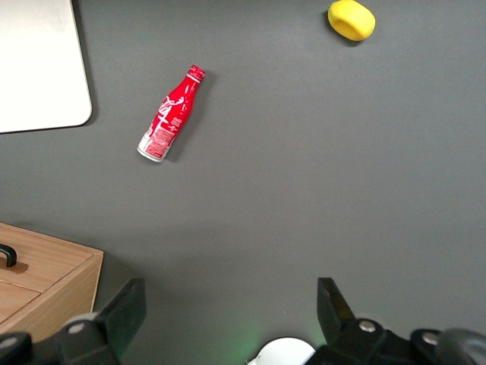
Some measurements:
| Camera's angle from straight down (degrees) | 10 |
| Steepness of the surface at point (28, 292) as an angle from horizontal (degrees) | 86 |
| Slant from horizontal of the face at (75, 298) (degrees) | 89 |
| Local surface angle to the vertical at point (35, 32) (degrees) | 89 |
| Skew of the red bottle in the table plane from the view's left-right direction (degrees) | 56 |
